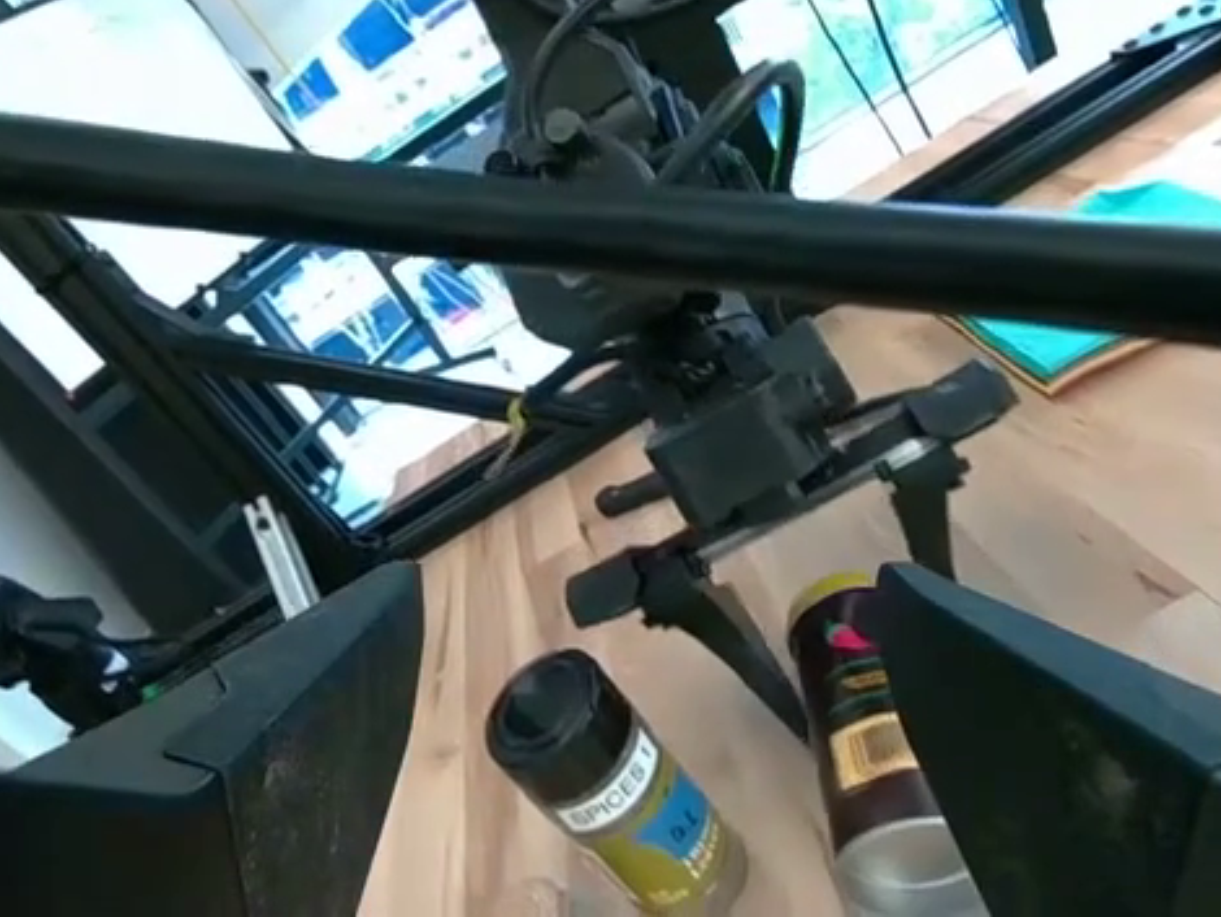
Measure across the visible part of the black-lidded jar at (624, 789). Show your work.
True span ≈ 3.9 cm
Endpoints: (572, 837), (666, 751)
Apparent span = √((666 - 572)² + (837 - 751)²) = 127 px
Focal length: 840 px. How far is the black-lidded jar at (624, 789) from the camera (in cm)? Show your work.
Depth = focal length × true span / apparent span = 840 × 3.9 / 127 = 25.8 cm
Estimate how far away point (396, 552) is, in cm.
64.8
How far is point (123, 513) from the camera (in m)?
2.467
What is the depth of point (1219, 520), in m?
0.305
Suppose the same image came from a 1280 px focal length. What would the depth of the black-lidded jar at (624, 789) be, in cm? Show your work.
Depth = focal length × true span / apparent span = 1280 × 3.9 / 127 = 39.3 cm
